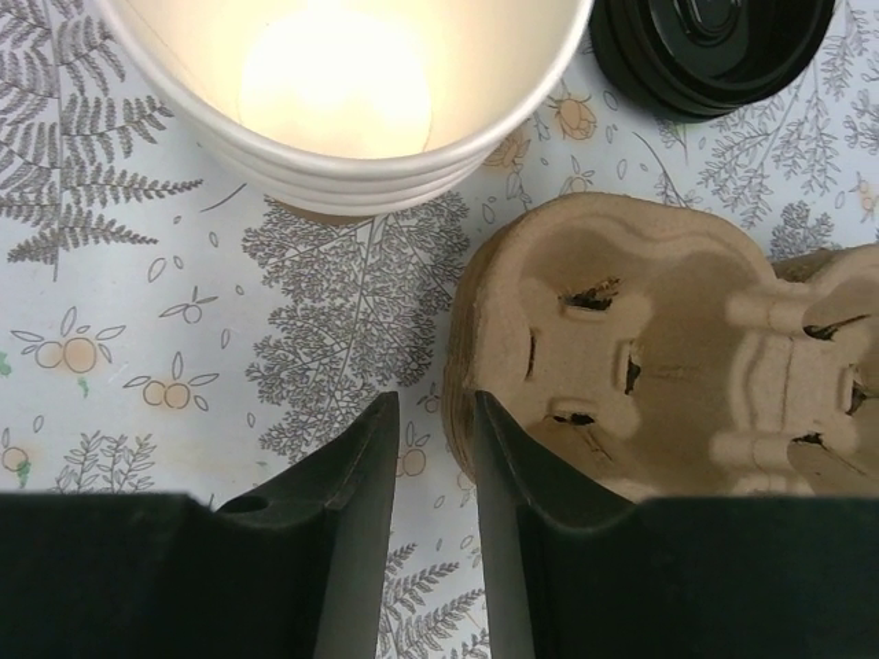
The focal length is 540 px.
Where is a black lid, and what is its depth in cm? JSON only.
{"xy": [694, 61], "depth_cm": 22.1}
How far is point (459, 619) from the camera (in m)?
0.230
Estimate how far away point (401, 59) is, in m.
0.171
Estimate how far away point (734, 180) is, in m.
0.256
